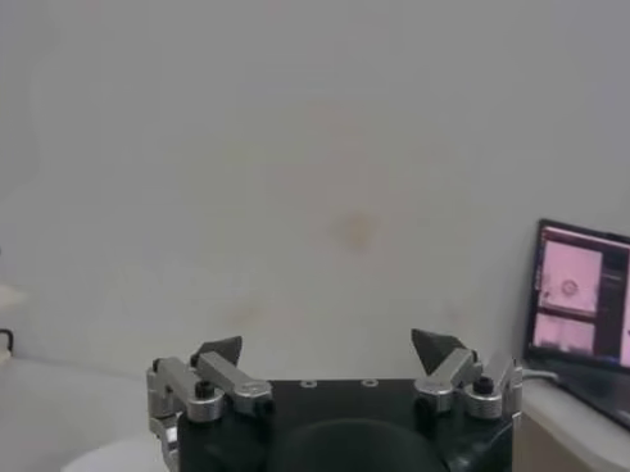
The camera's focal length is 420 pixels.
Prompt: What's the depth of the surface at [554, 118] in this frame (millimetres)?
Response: Estimated at 757 mm.

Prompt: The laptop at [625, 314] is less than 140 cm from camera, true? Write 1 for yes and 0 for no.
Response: 1

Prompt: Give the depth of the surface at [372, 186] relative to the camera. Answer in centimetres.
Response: Depth: 73.2 cm.

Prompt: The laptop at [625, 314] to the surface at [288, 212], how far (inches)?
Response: 24.5 in or so.

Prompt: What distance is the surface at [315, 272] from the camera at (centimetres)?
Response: That's 72.8 cm.

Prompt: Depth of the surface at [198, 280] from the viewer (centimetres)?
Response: 71.1 cm or so.

